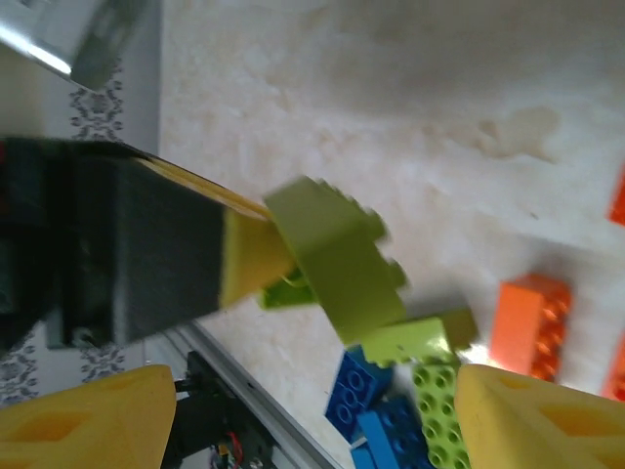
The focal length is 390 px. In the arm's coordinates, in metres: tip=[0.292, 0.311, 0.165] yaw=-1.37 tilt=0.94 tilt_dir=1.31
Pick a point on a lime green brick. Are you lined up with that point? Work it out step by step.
Lime green brick: at (337, 254)
Spot straight below the gripper: (524, 303)
Error right in the image ≈ -0.003 m
Error up in the image ≈ 0.030 m
Image right, in the arm's axes = (cos(yaw), sin(yaw)) = (cos(-1.37), sin(-1.37)) = (0.199, -0.980)
Image up, in the arm's axes = (-sin(yaw), cos(yaw)) = (0.980, 0.199)
Move = error right · image right + error up · image up = -0.003 · (0.199, -0.980) + 0.030 · (0.980, 0.199) = (0.029, 0.009) m
Goal = tip + move = (0.292, 0.311) + (0.029, 0.009) = (0.321, 0.320) m
Length of the move = √(0.029² + 0.009²) = 0.030 m
Lined up (within 0.02 m)? 0.030 ≥ 0.02, so no
